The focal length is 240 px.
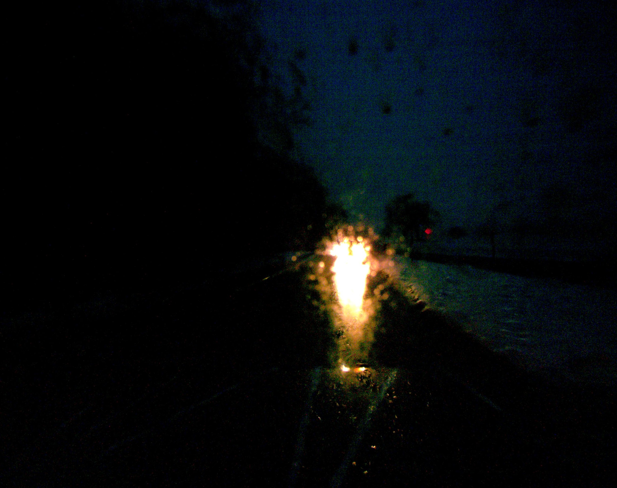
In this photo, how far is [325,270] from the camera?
14258 mm

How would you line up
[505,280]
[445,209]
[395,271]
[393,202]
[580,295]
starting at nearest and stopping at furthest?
[580,295]
[505,280]
[395,271]
[445,209]
[393,202]

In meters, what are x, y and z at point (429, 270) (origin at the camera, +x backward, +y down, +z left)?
(-10.46, 1.21, -5.54)

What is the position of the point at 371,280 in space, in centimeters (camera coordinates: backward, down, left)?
(-996, 156, -276)

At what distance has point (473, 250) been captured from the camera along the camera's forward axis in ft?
74.8

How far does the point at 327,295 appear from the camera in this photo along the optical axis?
24.9ft

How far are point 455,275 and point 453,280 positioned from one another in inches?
38.0

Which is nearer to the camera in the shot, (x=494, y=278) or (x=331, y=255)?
(x=494, y=278)

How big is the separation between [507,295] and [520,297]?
253mm

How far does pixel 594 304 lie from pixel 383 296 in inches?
170

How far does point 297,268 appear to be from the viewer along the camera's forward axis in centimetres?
1577

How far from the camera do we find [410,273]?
10.2 m

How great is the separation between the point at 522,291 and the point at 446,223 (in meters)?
21.8

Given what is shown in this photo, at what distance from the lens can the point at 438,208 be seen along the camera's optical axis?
990 inches

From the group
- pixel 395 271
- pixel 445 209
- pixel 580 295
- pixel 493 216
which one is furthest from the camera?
pixel 445 209

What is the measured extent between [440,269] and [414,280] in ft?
11.0

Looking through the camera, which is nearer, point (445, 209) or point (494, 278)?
point (494, 278)

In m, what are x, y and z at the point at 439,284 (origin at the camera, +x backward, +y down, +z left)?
(-7.52, 1.32, -4.34)

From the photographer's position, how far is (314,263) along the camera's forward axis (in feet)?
60.9

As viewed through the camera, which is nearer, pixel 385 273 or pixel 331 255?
pixel 385 273

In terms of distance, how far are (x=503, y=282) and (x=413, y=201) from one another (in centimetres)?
4412

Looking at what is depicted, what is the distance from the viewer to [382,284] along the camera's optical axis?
882 cm

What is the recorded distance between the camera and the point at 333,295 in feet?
24.6
